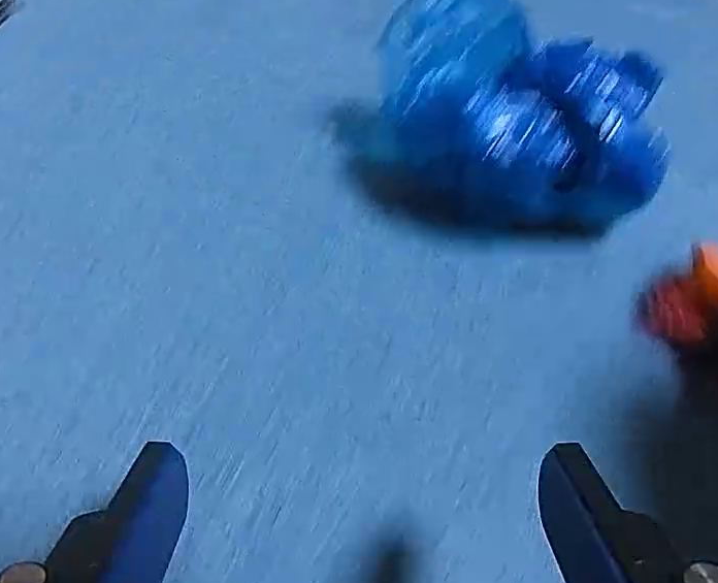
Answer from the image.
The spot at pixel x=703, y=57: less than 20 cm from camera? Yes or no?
no
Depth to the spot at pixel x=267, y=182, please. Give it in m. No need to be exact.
approx. 0.24 m
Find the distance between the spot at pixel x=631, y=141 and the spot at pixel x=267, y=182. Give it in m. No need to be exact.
approx. 0.14 m
